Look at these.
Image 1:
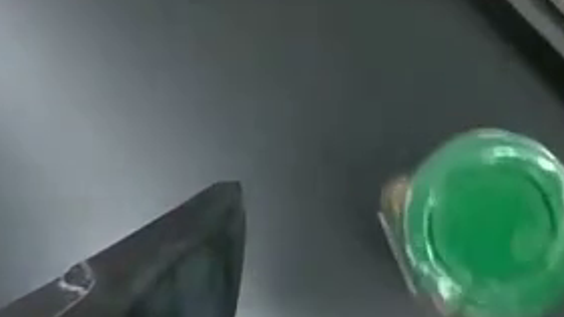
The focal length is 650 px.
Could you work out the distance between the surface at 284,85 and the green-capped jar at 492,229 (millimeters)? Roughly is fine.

about 138 millimetres

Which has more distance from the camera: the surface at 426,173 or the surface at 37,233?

the surface at 37,233

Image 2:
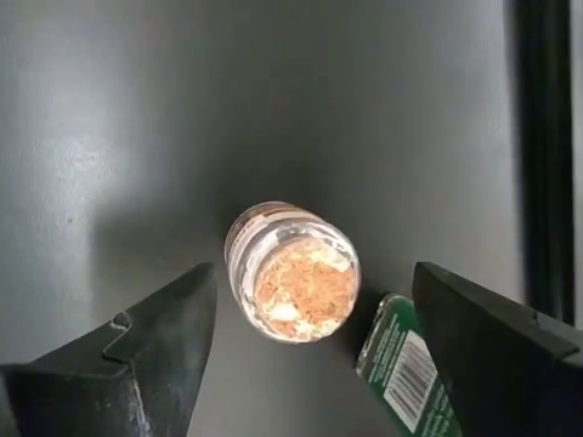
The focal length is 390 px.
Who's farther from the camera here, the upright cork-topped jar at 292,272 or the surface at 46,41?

the surface at 46,41

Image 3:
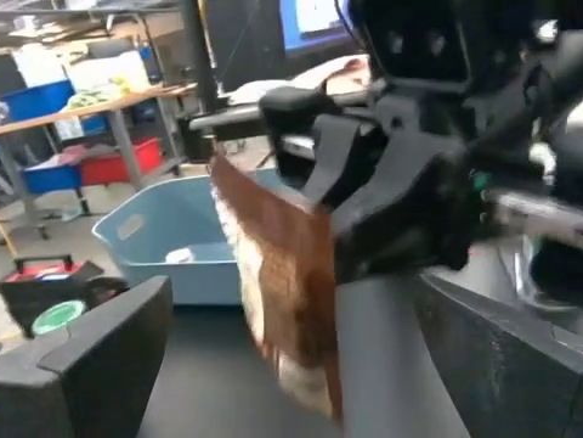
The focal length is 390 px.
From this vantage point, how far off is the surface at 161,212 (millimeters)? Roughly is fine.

about 603 millimetres

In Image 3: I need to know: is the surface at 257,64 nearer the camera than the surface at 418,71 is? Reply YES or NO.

NO

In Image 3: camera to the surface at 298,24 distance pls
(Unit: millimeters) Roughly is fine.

about 910 millimetres

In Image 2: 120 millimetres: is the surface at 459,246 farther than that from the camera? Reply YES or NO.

YES

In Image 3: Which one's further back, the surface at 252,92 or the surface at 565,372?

the surface at 252,92

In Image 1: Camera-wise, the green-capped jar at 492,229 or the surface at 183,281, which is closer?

the surface at 183,281

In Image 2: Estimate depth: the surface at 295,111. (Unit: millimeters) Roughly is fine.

about 171 millimetres

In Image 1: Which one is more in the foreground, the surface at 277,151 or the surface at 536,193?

the surface at 536,193

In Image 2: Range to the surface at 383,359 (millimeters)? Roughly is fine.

about 168 millimetres

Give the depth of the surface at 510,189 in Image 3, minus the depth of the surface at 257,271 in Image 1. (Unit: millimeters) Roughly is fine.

-125 millimetres

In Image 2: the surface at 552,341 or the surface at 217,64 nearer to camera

the surface at 552,341

